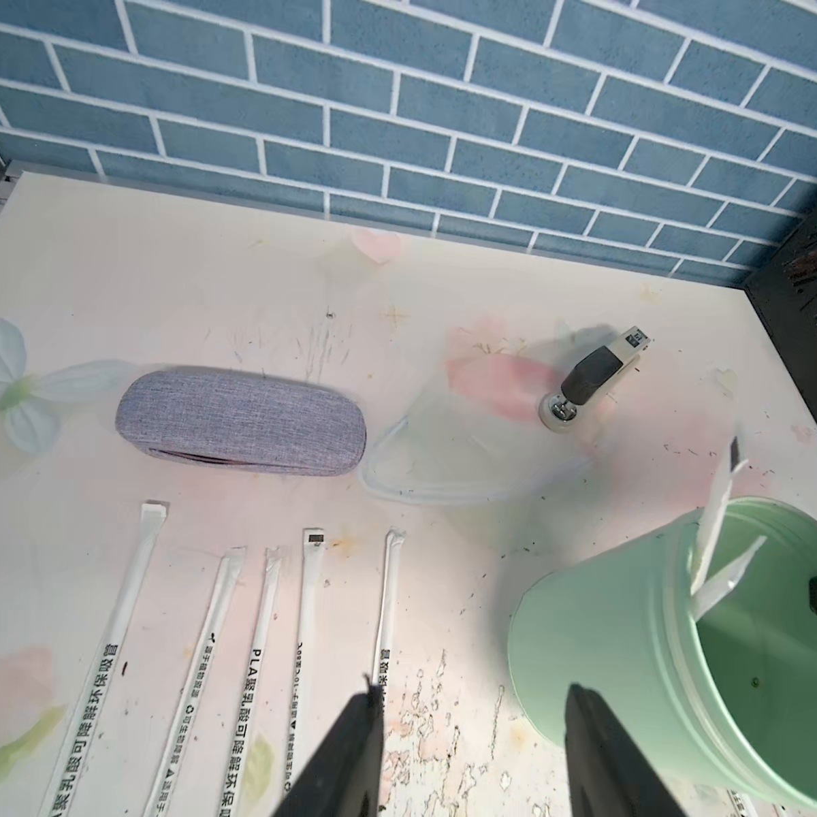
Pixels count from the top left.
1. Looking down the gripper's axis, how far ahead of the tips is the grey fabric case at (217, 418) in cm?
22.2cm
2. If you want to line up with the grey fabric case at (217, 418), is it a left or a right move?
Left
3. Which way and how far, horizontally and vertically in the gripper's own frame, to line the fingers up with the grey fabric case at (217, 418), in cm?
Left 17.3cm and down 4.2cm
